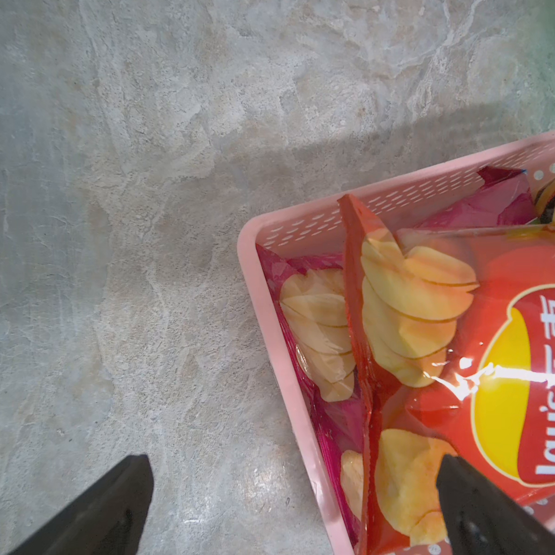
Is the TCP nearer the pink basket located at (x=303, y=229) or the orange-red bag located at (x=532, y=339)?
the orange-red bag
